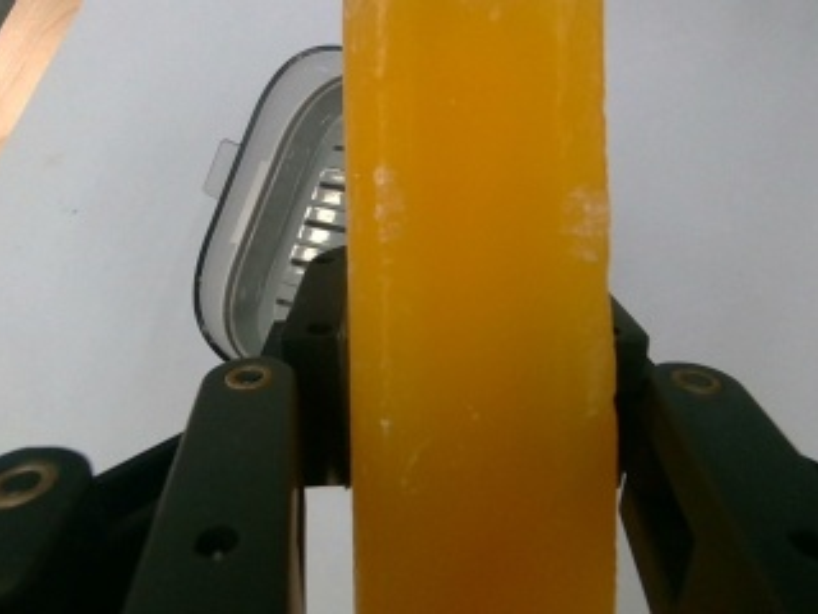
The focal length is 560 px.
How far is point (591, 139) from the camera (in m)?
0.07
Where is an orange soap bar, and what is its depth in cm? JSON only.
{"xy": [476, 167], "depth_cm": 7.3}
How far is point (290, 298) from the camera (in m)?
0.21
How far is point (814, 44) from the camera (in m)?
0.23
